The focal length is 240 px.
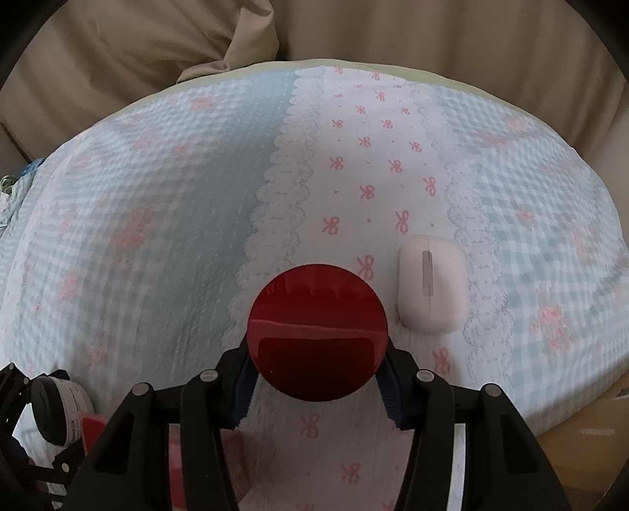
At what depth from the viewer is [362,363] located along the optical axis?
0.262 feet

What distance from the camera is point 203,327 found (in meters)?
0.130

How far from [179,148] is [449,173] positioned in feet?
0.859

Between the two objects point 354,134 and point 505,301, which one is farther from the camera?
point 354,134

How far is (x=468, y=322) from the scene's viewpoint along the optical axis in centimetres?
12.0

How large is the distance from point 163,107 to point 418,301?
419mm

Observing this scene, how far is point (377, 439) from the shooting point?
10.1 centimetres

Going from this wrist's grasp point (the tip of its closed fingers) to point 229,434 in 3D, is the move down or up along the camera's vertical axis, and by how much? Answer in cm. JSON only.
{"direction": "down", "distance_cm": 5.7}

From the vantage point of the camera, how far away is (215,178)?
0.176 m

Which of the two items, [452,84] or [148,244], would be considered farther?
[452,84]

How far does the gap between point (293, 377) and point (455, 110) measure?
32.1cm

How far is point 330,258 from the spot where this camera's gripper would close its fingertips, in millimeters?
45

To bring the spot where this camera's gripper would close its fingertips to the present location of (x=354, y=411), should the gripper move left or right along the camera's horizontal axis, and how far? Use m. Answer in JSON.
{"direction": "right", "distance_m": 0.021}

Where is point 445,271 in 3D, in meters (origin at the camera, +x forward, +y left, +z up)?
(0.124, -0.076, -0.002)

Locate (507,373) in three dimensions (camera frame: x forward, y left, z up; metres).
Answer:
(0.103, -0.123, -0.066)

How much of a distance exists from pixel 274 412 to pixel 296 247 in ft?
0.321

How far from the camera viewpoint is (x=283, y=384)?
0.264ft

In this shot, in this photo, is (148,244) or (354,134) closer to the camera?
(148,244)

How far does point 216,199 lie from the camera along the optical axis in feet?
0.548

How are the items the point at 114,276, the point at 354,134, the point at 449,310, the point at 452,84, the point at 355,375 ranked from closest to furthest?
1. the point at 355,375
2. the point at 449,310
3. the point at 114,276
4. the point at 354,134
5. the point at 452,84

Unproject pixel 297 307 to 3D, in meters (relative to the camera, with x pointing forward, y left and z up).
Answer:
(0.087, 0.006, -0.014)

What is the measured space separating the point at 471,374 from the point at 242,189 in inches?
7.87

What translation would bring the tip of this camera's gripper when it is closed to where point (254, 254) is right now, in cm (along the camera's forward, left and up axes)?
(1.8, 3.8, 4.6)

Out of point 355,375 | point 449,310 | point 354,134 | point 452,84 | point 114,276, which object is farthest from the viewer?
point 452,84

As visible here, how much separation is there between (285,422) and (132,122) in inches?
18.08

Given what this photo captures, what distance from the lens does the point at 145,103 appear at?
11.31 inches

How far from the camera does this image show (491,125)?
0.654ft
